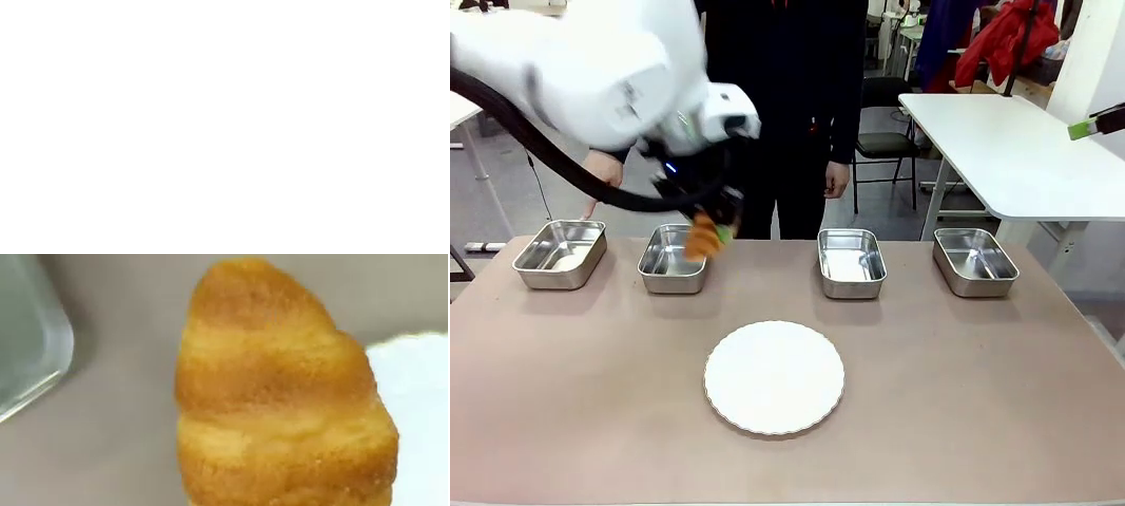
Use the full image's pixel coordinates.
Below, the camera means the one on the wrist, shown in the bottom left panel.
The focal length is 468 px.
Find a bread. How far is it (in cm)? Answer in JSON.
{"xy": [283, 444], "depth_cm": 10.2}
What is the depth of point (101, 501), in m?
0.334
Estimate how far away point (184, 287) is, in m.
0.301
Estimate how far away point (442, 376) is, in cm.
29.0
